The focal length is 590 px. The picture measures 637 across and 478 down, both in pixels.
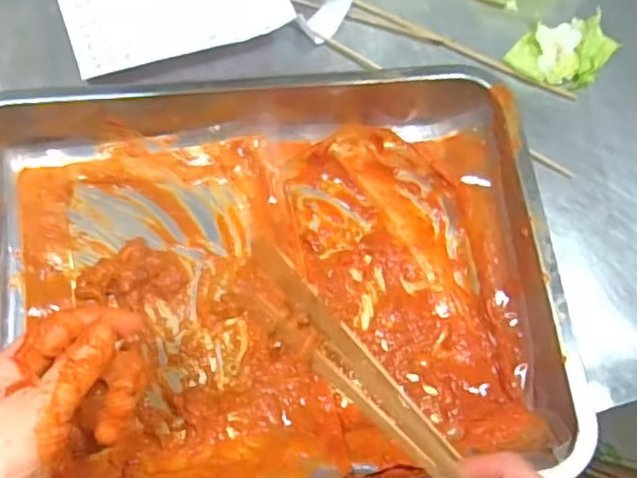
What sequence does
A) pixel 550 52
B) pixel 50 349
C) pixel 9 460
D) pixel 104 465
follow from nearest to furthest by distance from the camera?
1. pixel 9 460
2. pixel 50 349
3. pixel 104 465
4. pixel 550 52

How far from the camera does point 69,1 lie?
487mm

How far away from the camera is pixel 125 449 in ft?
1.161

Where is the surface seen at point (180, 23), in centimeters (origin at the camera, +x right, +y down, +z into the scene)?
(-11.4, -16.8, 48.8)

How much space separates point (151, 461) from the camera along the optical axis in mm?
350

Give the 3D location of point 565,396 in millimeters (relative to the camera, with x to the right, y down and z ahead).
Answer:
(148, 99, 364)

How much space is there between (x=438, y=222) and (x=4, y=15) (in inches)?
14.99

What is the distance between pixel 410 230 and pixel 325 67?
0.156 metres

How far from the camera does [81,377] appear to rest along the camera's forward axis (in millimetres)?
268

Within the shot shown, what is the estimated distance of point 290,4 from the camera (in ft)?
1.648

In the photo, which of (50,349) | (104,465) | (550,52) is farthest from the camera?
(550,52)

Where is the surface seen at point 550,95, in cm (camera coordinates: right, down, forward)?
(18.1, -10.9, 51.5)

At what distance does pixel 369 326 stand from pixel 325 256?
0.198 feet

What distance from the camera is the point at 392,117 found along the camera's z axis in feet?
1.599

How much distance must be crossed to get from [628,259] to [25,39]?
488 millimetres

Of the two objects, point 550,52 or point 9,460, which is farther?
point 550,52

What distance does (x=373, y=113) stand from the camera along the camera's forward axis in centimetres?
48.8

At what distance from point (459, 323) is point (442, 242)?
0.062 metres

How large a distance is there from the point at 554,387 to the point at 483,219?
12.7cm

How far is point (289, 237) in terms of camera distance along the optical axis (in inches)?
16.76

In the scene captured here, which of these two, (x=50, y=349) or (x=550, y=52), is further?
(x=550, y=52)

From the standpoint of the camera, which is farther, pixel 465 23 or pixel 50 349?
pixel 465 23

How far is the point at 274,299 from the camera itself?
408mm
